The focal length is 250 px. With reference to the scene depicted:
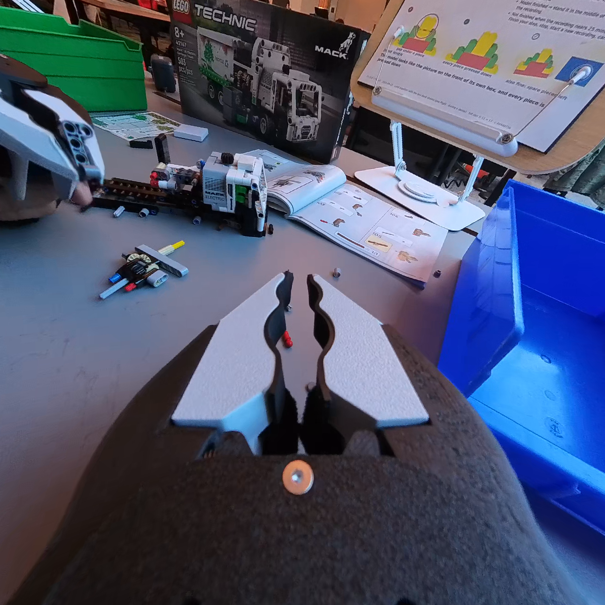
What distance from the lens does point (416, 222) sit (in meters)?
0.400

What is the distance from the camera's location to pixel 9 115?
14.4cm

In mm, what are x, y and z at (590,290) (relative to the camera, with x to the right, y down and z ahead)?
(344, -14, 303)

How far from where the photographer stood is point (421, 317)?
25.9 centimetres

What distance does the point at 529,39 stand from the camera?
29.8 centimetres

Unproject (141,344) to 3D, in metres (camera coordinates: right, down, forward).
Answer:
(-0.116, 0.030, 0.184)

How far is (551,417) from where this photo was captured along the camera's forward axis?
0.206 metres

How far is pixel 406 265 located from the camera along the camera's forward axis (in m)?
0.314

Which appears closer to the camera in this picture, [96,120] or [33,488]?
[33,488]

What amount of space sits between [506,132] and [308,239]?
0.262 metres

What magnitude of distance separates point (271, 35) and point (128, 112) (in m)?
0.314

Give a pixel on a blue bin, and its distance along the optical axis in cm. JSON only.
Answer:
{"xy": [540, 327], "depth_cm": 28.2}

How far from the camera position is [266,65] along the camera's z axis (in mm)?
447

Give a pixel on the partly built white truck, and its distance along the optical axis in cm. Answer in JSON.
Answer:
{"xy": [229, 186], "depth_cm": 25.6}

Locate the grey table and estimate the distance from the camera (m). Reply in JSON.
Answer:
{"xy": [65, 360], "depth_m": 0.166}

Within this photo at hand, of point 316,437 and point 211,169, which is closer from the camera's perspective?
point 316,437

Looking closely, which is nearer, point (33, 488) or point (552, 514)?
point (33, 488)

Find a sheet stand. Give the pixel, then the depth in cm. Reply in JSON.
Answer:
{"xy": [425, 196], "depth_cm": 46.5}

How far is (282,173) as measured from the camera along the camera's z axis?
0.420 meters

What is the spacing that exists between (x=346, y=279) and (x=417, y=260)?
0.113 metres

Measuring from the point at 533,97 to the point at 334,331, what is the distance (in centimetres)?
41.3

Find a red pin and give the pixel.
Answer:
(287,338)

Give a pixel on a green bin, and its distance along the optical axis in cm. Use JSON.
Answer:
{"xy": [72, 62], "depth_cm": 40.7}
